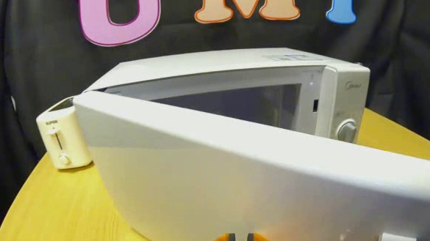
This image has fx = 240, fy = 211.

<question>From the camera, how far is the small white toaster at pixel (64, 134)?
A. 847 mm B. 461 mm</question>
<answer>B</answer>
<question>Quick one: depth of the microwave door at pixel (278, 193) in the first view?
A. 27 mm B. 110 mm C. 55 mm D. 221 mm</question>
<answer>B</answer>
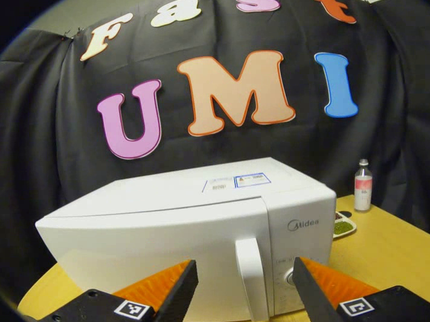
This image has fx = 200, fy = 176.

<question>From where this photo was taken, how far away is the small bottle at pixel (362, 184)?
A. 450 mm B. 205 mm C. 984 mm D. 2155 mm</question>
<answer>A</answer>
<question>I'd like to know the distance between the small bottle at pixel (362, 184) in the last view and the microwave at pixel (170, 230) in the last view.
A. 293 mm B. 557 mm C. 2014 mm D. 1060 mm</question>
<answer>B</answer>
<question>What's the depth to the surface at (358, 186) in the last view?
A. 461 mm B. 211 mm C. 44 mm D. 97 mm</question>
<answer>A</answer>
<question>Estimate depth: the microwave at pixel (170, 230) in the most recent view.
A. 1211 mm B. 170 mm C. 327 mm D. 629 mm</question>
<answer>B</answer>
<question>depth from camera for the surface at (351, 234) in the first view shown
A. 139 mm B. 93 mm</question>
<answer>B</answer>
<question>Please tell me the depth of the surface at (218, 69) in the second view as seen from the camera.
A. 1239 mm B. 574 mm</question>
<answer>B</answer>
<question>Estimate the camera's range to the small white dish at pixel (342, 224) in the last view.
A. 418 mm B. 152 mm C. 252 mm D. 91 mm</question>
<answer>A</answer>
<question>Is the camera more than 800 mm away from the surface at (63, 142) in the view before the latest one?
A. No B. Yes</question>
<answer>A</answer>
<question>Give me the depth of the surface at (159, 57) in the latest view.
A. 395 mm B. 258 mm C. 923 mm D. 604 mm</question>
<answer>D</answer>
